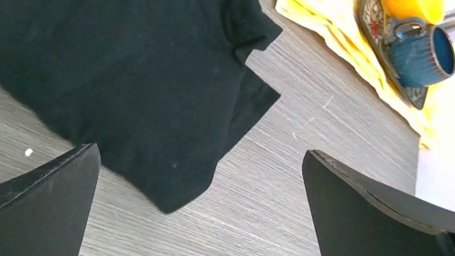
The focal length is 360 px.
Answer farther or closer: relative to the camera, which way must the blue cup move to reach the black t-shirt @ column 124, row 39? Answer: closer
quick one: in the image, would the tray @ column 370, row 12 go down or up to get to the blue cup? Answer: down
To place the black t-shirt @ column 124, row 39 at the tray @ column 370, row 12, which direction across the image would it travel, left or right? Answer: right
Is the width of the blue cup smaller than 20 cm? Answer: Yes
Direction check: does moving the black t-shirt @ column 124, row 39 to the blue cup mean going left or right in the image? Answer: right
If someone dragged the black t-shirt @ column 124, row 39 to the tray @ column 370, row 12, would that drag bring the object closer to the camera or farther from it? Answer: farther
